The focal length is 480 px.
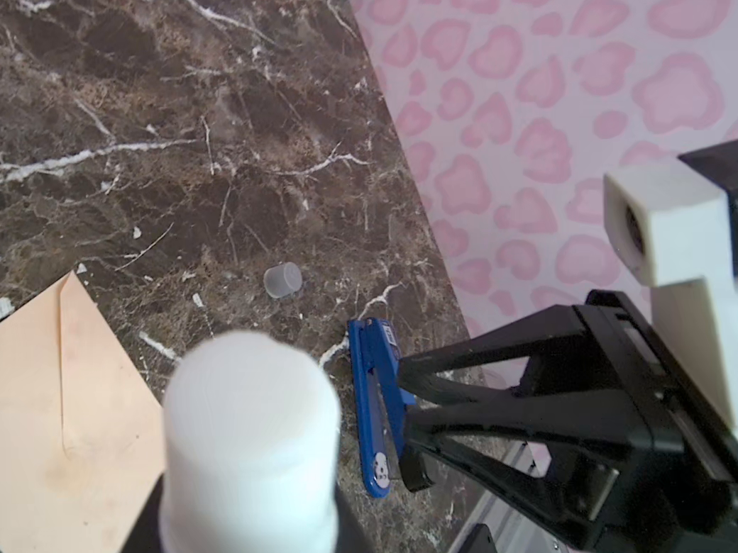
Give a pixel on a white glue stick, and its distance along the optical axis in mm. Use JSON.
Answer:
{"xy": [251, 464], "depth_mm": 55}

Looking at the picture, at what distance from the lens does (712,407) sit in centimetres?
20.8

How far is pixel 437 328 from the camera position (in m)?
0.680

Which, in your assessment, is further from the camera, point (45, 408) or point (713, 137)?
point (713, 137)

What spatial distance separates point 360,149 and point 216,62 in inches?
9.65

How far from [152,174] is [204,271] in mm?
83

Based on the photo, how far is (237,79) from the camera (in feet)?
1.513

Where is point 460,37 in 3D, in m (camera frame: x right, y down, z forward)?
(0.130, -0.341, 0.755)

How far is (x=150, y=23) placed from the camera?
378mm

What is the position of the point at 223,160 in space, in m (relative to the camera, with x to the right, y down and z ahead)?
(-0.135, -0.099, 0.414)

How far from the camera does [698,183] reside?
17.3 centimetres

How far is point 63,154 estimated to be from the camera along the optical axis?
0.281 meters

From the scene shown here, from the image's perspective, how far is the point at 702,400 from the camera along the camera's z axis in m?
0.211

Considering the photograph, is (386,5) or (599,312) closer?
(599,312)

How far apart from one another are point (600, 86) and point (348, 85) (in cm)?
32.1

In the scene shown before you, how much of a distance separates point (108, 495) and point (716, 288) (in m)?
0.292

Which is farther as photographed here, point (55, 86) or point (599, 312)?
point (55, 86)

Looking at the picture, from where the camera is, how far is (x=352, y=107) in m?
0.656
